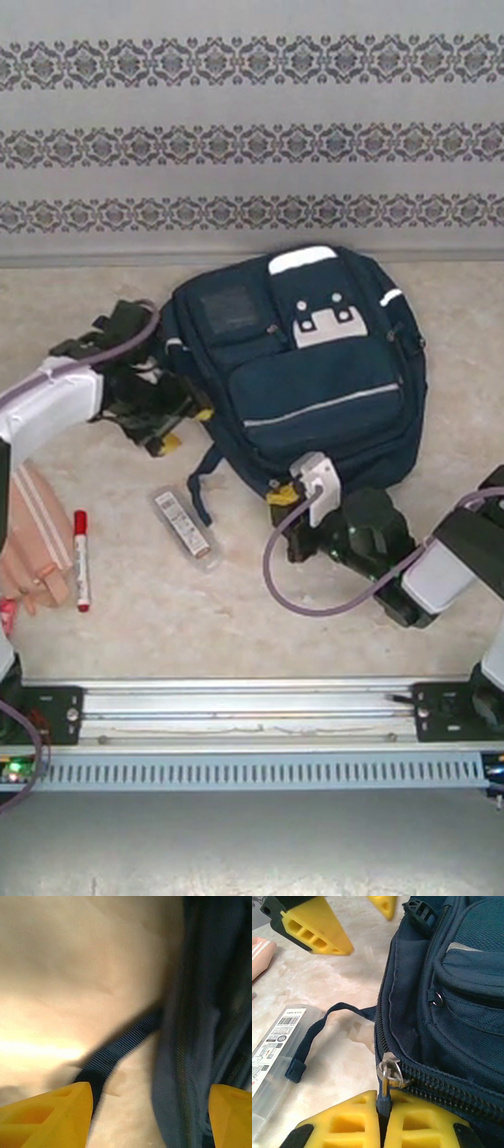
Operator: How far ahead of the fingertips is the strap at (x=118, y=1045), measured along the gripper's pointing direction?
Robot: The strap at (x=118, y=1045) is 6.1 cm ahead.
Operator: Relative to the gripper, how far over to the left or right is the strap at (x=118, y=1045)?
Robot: Roughly 2.3 cm left for the strap at (x=118, y=1045).
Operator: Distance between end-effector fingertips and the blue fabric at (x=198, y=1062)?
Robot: 4.9 cm from the fingertips.
